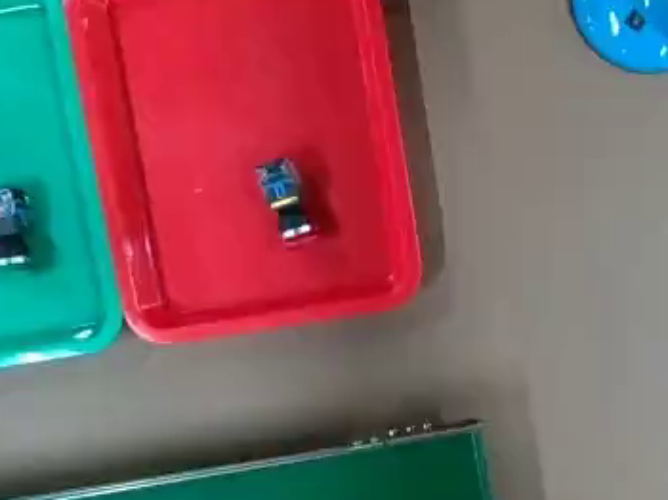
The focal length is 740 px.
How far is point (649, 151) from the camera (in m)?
0.657
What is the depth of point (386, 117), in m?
0.628
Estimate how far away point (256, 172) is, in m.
0.657
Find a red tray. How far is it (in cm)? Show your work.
Pixel: (233, 52)
Edges: (95, 154), (395, 106)
Apparent span = sqrt((395 - 95)**2 + (154 - 106)**2) = 304 px
Physical span ~ 26.0 cm
Depth = focal length * physical span / apparent span = 740 * 26.0 / 304 = 63.3 cm
